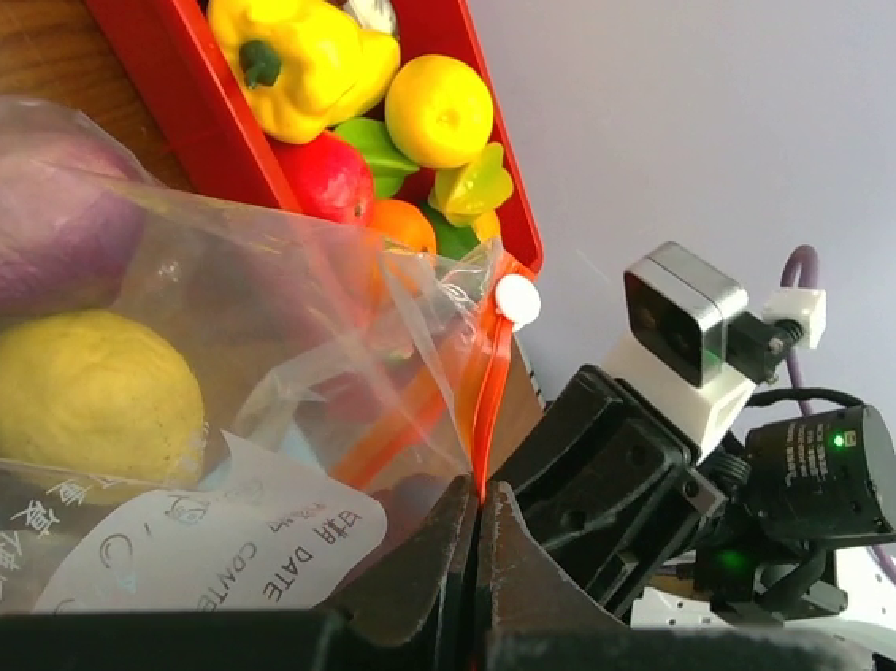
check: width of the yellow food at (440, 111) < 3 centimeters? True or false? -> false
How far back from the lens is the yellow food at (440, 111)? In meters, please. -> 0.422 meters or so.
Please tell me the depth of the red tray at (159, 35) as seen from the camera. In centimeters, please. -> Depth: 29.8 centimeters.
